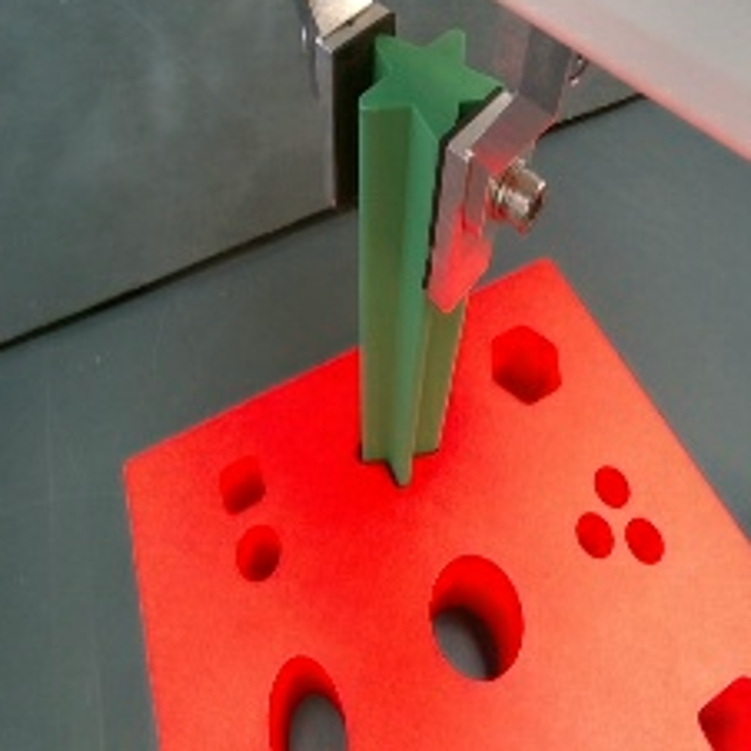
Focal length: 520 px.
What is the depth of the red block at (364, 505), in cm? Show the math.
Real size ~ 25.2 cm
Opposite edges: (127, 505), (722, 505)
Apparent size = 722 - 127 = 595 px
Distance from the camera = focal length * real size / apparent size = 520 * 25.2 / 595 = 22.0 cm
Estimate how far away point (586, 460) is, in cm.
22.8
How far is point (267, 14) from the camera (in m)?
0.341
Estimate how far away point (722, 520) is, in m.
0.214
